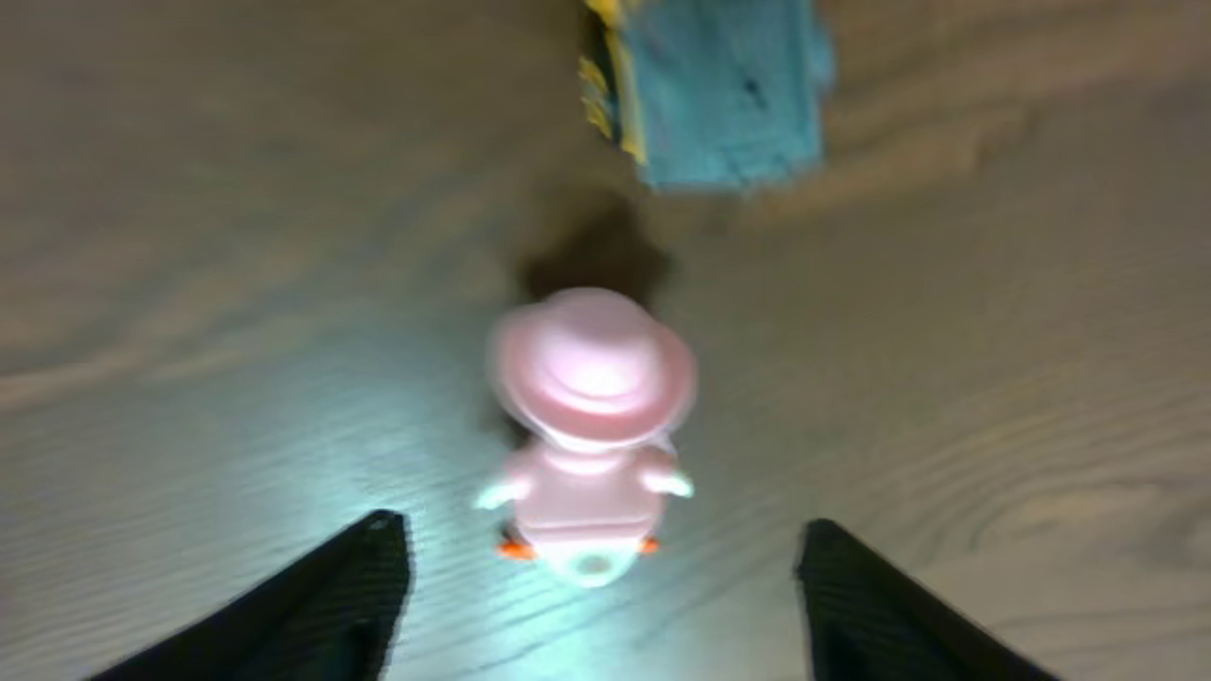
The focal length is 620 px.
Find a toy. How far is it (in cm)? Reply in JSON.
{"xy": [595, 375], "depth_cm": 18.8}
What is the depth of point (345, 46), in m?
0.20
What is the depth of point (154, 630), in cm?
24.8
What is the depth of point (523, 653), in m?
0.27
